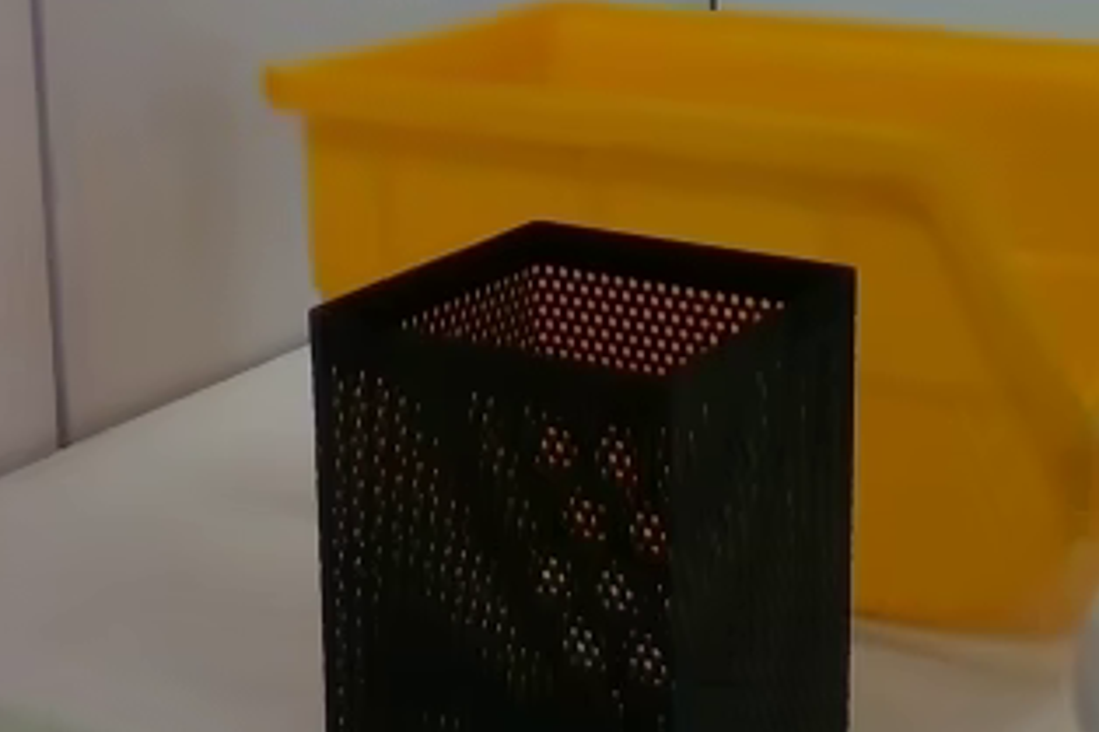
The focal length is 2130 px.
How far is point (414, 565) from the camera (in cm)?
36.1
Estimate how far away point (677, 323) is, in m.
0.41
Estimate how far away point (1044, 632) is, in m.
0.49
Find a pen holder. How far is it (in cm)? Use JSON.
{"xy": [586, 432], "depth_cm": 34.1}
